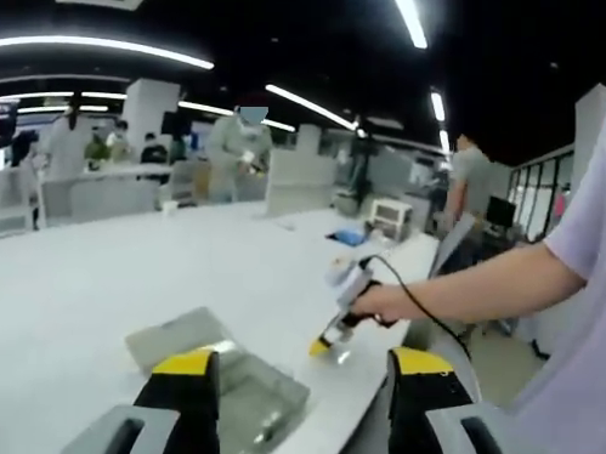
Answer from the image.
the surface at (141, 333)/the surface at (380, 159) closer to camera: surface at (141, 333)
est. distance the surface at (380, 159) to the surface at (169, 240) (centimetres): 481.9
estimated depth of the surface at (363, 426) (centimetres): 30.4
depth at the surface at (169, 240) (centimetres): 85.5
